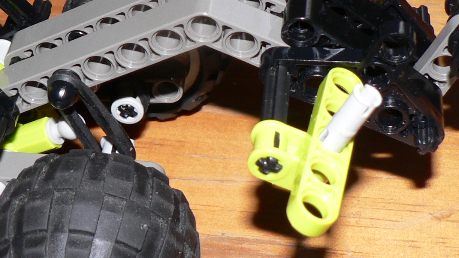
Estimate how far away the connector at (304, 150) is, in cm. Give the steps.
Endpoints: (333, 67), (314, 237)
True size ≈ 3.0 cm
Size in pixels = √((333 - 314)² + (237 - 67)²) = 171 px
Focal length ≈ 1000 px
Distance = focal length · true size / size in pixels = 1000 · 3.0 / 171 = 17.5 cm
